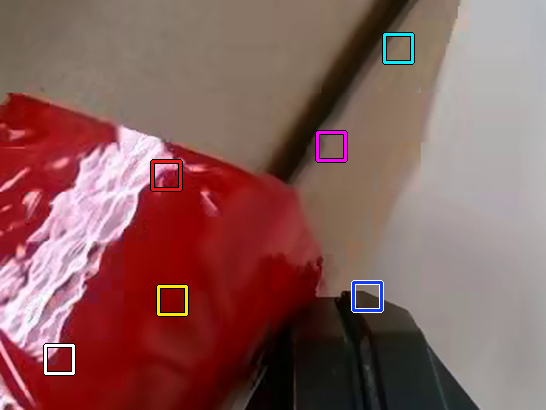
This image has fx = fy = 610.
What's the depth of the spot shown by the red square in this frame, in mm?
70
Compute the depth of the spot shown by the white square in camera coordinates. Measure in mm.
62
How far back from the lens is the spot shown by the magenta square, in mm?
82
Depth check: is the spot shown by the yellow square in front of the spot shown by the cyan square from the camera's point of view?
yes
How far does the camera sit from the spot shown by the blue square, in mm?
83
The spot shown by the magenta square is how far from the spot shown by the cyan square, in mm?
24
